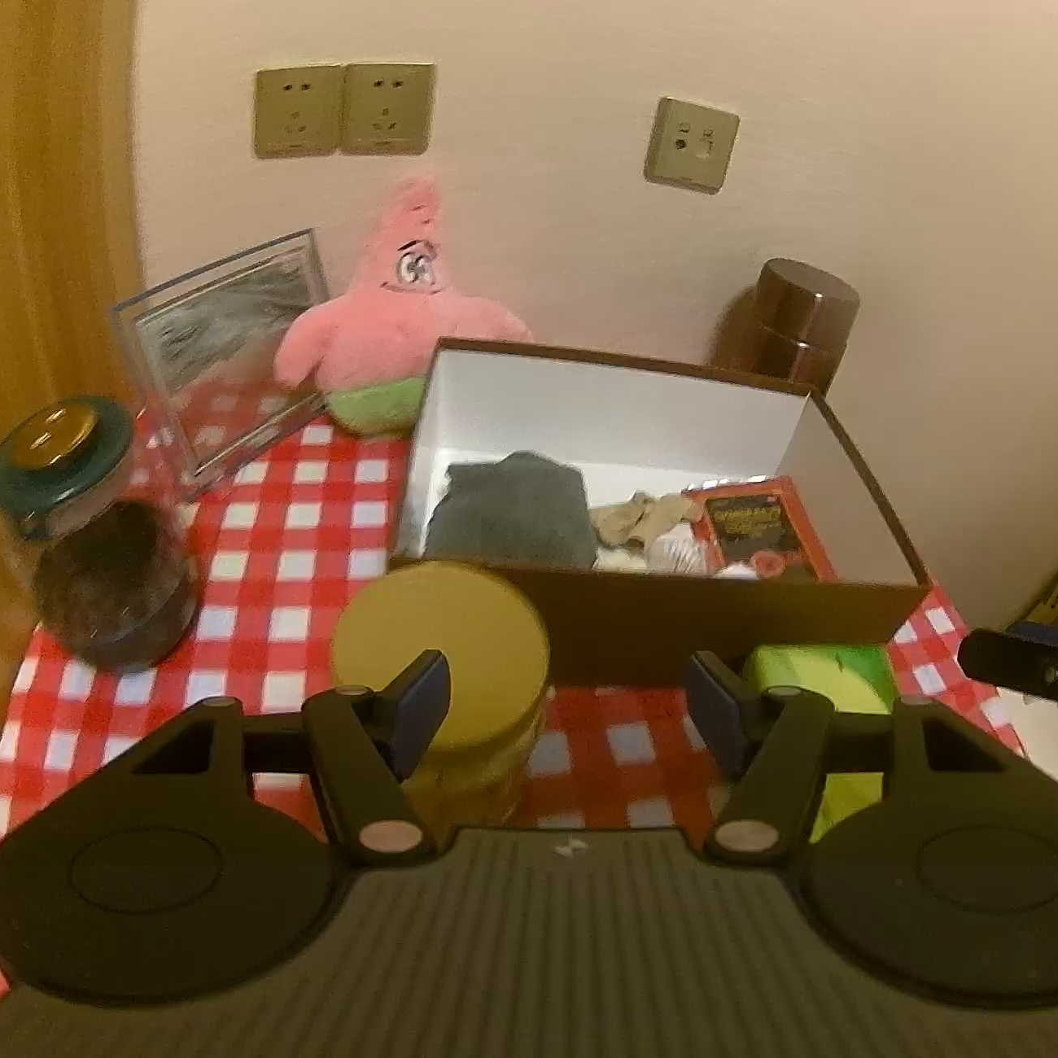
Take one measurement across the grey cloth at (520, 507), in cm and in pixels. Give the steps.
True span ≈ 11.1 cm
Endpoints: (441, 500), (588, 513)
Span in the image = √((588 - 441)² + (513 - 500)²) = 148 px
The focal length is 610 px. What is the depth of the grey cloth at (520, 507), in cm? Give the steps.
Depth = focal length · true span / span in the image = 610 · 11.1 / 148 = 45.8 cm
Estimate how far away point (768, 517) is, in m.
0.528
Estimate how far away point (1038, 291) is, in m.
0.681
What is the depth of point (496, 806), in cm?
28.3
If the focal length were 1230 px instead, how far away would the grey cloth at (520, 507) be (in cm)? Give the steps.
Depth = focal length · true span / span in the image = 1230 · 11.1 / 148 = 92.2 cm
